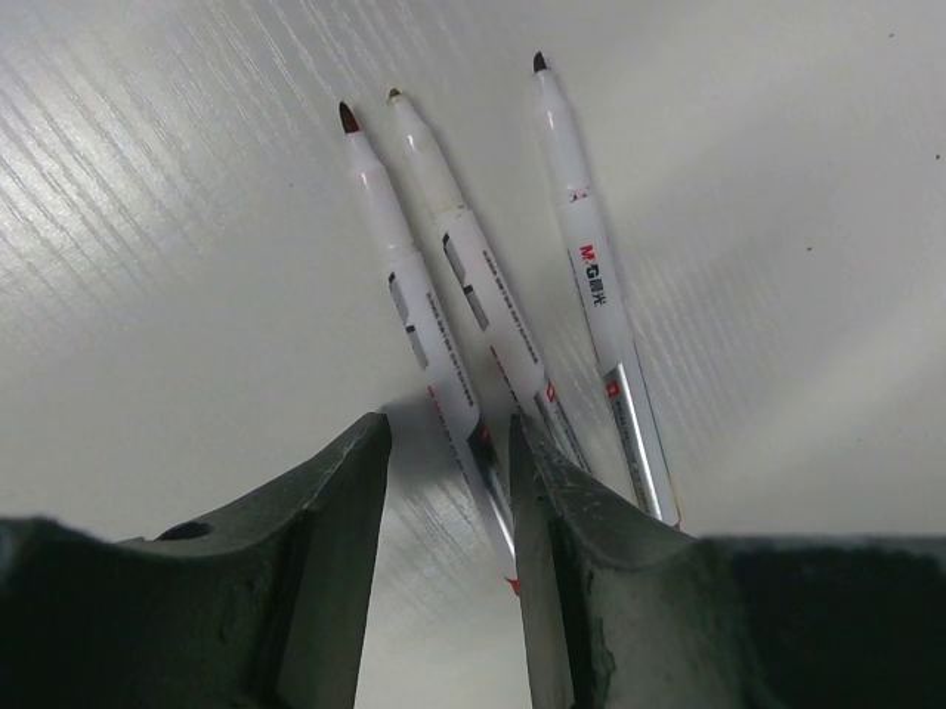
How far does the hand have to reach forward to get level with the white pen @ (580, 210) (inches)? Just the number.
1.2
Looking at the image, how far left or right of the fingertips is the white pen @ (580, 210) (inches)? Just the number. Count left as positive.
-0.9
